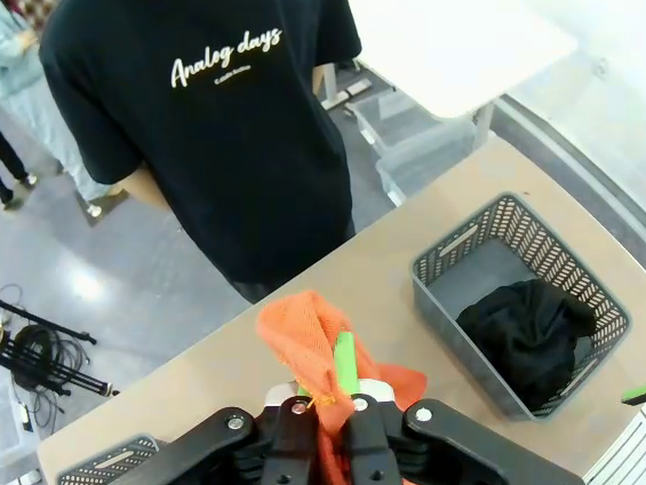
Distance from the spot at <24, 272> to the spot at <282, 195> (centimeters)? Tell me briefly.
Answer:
Roughly 217 cm in a straight line.
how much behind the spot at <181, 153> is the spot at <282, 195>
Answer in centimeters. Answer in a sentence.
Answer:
The gap is 14 cm.
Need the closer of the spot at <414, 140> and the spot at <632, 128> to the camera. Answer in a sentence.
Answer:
The spot at <632, 128> is closer to the camera.
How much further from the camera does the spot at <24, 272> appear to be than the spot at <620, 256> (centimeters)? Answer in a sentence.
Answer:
It's 135 cm farther away.
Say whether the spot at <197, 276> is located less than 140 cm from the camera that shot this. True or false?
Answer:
False
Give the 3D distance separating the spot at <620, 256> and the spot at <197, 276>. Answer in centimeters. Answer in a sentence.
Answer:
The distance is about 163 cm.
